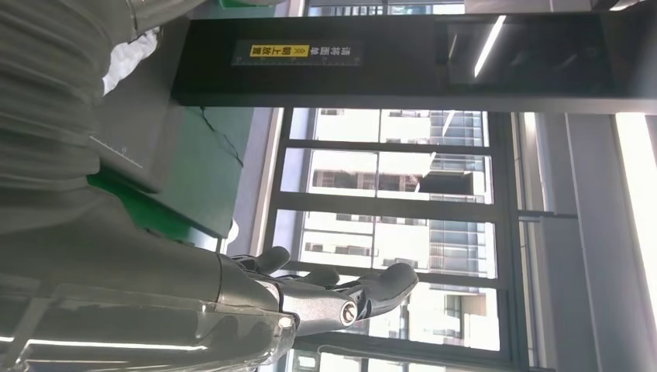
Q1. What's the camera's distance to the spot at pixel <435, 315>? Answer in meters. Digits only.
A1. 2.61

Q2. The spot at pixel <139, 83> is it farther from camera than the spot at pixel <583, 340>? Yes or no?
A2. No

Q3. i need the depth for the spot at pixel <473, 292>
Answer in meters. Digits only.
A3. 2.59

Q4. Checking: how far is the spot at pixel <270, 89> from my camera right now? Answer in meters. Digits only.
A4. 0.49

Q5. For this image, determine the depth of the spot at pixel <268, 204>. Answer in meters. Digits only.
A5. 3.20

